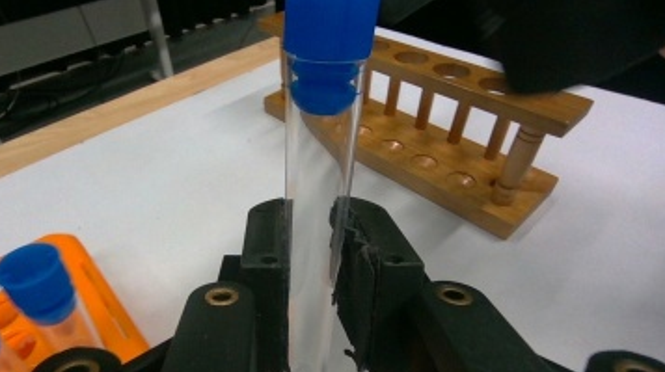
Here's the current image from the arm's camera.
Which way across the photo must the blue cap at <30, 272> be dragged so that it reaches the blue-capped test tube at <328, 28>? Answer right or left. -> right
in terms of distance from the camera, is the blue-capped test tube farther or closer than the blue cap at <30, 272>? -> closer
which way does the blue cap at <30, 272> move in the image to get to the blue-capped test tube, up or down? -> up
